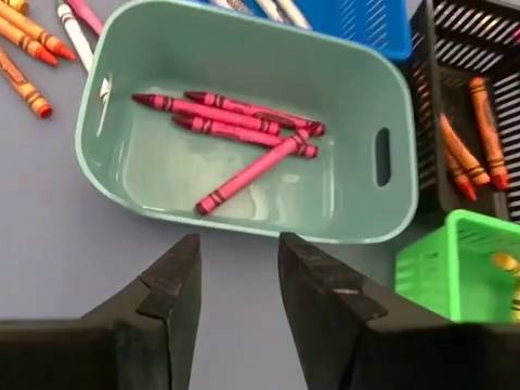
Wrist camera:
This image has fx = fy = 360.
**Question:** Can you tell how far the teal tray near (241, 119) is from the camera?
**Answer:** Roughly 21.8 cm.

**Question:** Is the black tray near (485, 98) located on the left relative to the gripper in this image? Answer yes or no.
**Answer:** No.

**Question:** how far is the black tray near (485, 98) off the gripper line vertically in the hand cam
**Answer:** 3.1 cm up.

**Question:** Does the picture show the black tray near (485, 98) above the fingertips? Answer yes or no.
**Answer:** Yes.

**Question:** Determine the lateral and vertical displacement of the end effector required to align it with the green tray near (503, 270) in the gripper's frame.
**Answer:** 16.7 cm right; 6.2 cm down.

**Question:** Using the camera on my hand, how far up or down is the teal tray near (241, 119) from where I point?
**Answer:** 2.2 cm up.

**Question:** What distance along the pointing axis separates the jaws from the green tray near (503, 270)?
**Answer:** Roughly 8.8 cm.

